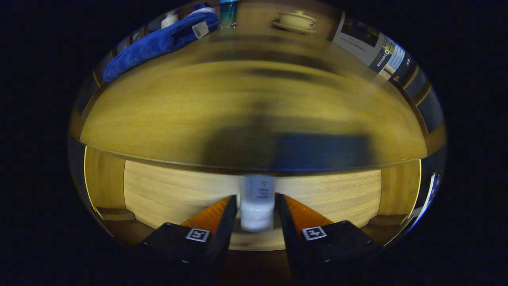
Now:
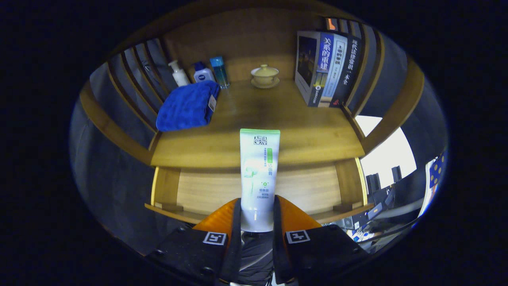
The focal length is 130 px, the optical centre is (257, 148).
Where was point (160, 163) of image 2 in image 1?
moved
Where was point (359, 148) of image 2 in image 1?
moved
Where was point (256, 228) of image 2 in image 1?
moved
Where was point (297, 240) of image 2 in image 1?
on the gripper
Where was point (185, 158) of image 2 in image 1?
moved
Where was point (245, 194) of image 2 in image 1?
moved
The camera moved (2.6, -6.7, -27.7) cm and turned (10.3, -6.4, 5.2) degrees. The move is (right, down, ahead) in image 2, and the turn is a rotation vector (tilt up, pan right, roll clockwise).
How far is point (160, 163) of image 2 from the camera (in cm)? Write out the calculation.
In image 1: it moved, so can't triangulate
Depth by eye ~ 29.1 cm
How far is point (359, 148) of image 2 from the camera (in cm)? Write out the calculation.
In image 1: it moved, so can't triangulate
Depth by eye ~ 25.6 cm
